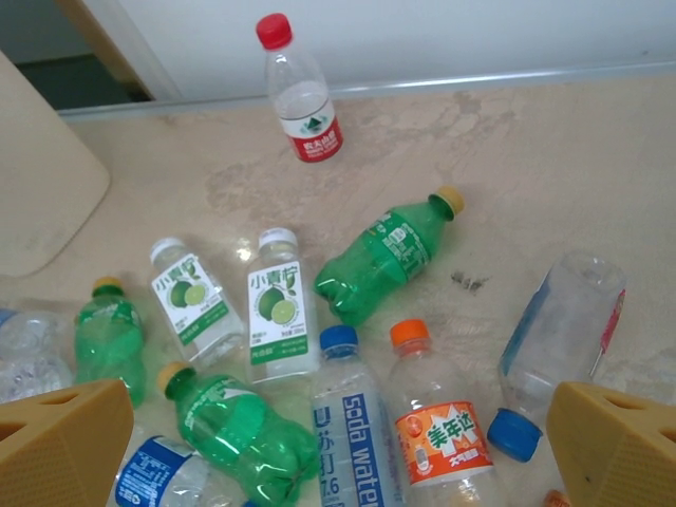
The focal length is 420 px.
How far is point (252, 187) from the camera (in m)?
0.53
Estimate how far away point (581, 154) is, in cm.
42.3
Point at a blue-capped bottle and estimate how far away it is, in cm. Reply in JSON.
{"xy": [360, 470], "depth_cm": 27.2}
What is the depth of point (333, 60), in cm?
64.0
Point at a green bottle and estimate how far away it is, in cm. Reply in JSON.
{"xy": [391, 252], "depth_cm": 35.5}
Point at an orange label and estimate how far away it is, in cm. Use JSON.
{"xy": [442, 443], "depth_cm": 26.6}
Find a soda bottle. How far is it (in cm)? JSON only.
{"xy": [562, 335], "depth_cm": 29.0}
